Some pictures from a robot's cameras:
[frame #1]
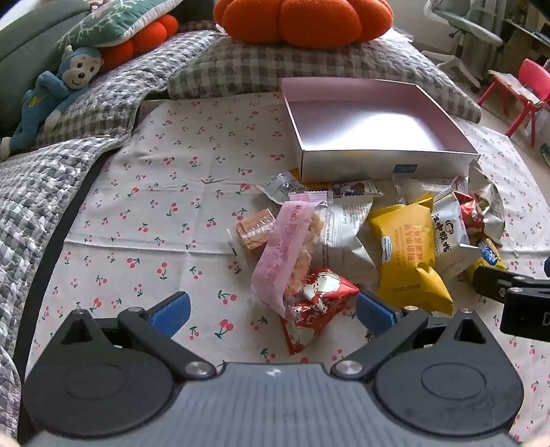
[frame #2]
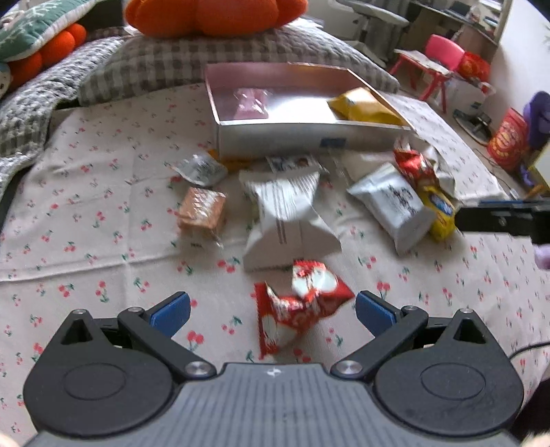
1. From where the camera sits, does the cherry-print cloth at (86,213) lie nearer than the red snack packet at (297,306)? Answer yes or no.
no
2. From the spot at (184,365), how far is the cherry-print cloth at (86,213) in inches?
about 9.1 inches
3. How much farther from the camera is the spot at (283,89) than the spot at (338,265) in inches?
about 6.5 inches
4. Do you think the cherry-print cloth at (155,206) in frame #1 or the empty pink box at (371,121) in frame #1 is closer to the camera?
the cherry-print cloth
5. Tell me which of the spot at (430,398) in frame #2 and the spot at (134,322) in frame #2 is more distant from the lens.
the spot at (134,322) in frame #2
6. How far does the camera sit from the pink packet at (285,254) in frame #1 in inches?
about 7.7 inches
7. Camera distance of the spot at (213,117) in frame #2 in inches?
about 9.2 inches
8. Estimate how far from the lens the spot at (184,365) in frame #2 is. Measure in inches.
about 2.4 inches
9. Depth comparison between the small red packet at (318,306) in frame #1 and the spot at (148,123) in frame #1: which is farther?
the spot at (148,123) in frame #1
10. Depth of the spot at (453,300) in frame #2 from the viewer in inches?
about 7.6 inches
